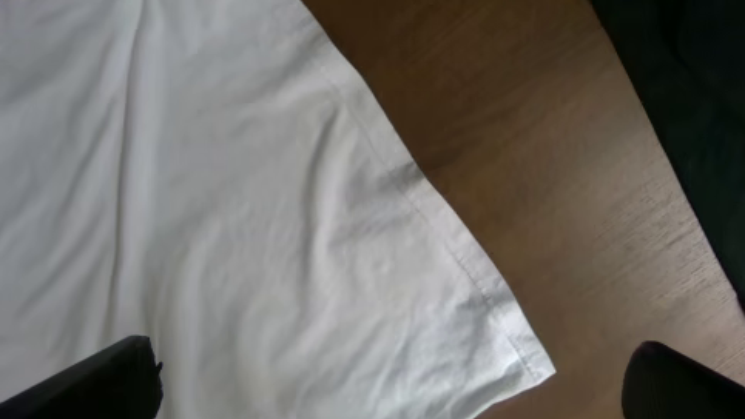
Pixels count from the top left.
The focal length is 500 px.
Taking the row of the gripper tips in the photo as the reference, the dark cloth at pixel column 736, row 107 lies above it.
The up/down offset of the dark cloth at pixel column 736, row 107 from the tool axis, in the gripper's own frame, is 23mm down.
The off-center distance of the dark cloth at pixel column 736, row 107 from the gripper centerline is 234mm to the right.
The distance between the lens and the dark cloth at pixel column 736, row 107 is 337mm.
